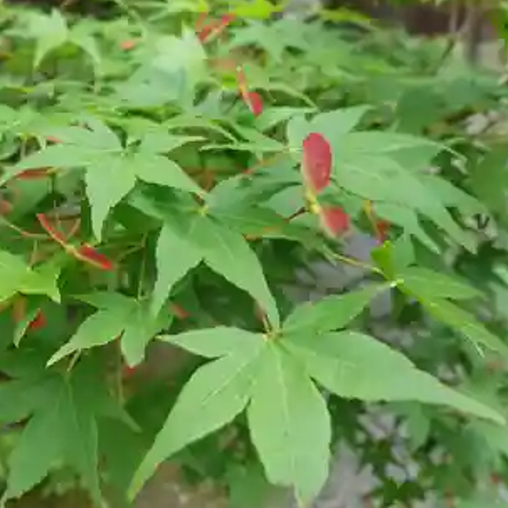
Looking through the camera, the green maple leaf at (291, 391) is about 11in away.
